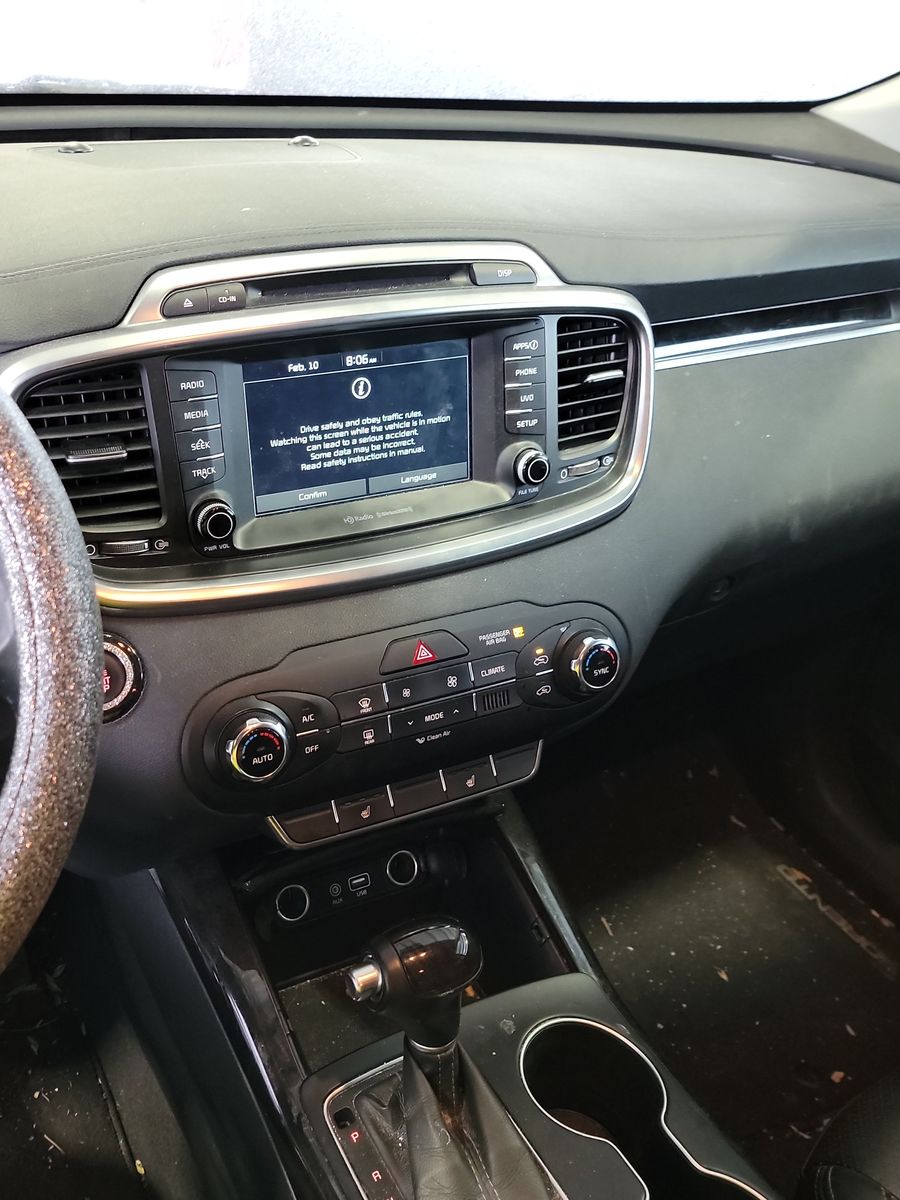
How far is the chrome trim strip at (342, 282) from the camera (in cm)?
65.8
